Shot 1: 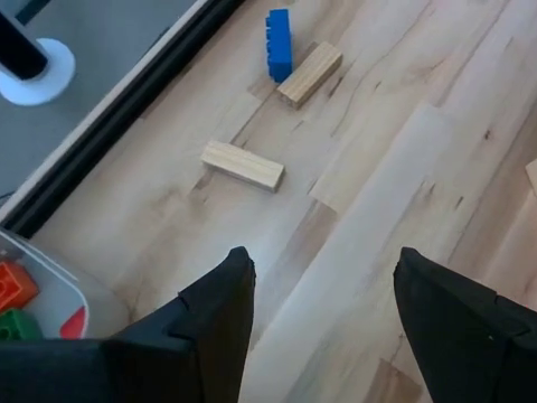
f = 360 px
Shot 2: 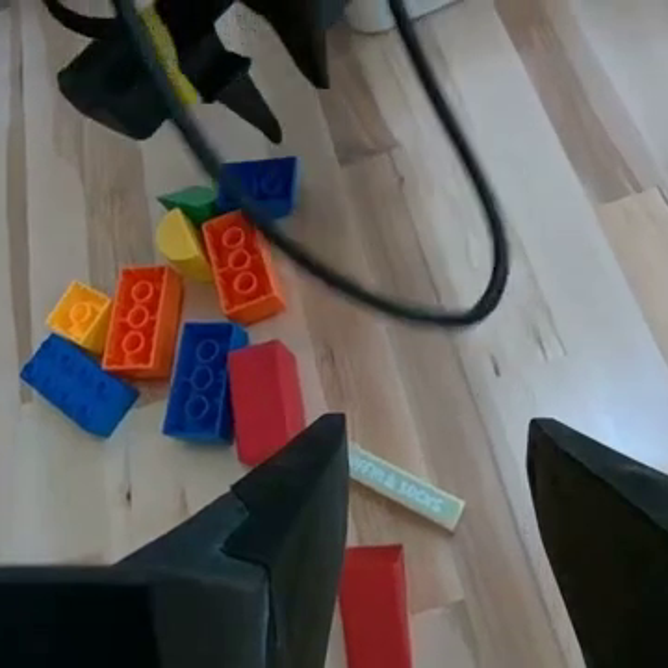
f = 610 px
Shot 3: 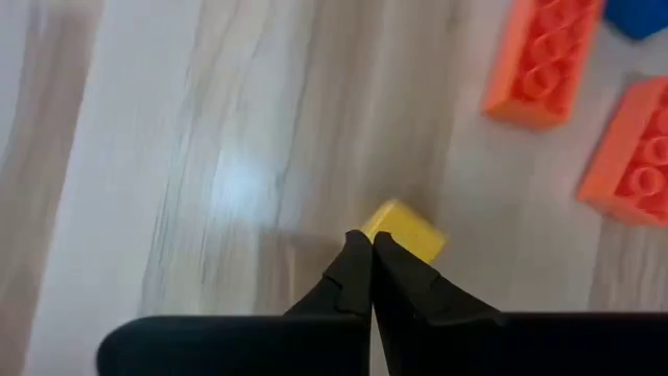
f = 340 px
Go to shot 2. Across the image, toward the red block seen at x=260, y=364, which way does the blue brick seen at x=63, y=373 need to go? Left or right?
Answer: Right.
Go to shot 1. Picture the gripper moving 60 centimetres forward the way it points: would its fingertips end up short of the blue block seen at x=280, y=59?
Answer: No.
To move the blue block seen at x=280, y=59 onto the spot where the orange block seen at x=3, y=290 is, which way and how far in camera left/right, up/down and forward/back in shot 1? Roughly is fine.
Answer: Left by 23 centimetres; down by 21 centimetres; back by 5 centimetres.
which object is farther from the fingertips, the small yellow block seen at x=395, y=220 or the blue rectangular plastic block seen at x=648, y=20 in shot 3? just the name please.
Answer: The blue rectangular plastic block.
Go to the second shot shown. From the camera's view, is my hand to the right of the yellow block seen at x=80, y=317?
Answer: Yes.
